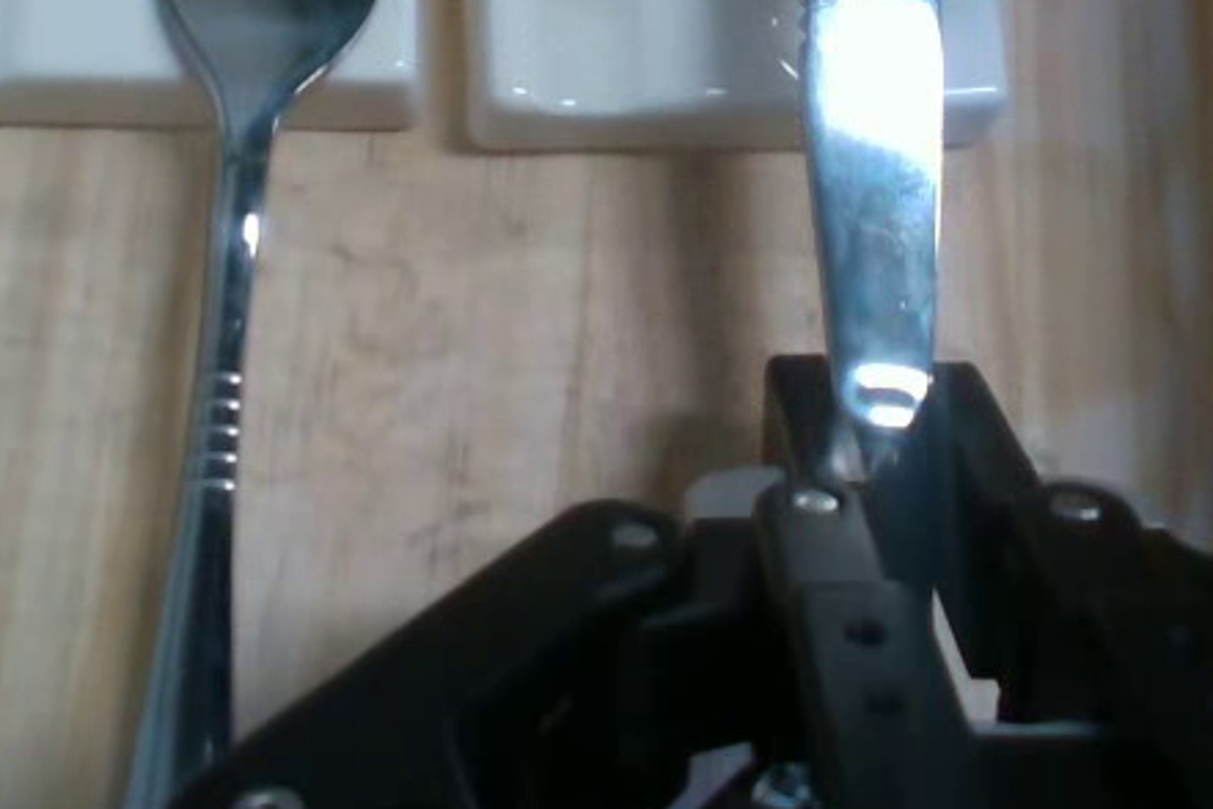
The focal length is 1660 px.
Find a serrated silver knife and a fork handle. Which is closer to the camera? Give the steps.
Serrated silver knife: at (870, 81), depth ≈ 17.6 cm
Fork handle: at (185, 714), depth ≈ 20.7 cm
Comparison: 17.6 < 20.7
Answer: serrated silver knife
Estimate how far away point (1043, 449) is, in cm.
23.7
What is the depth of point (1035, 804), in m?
0.104
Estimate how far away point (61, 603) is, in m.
0.215
